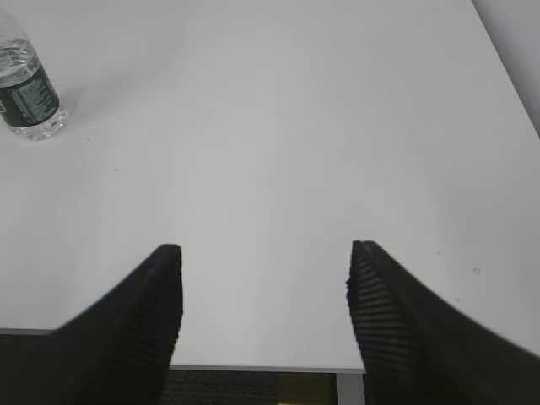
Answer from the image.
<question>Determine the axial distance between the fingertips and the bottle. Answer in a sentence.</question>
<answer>The remaining forward travel before the fingers are even with the bottle is 0.307 m.</answer>
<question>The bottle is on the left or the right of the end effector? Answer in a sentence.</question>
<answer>For alignment with the bottle, the direction of travel is left.</answer>
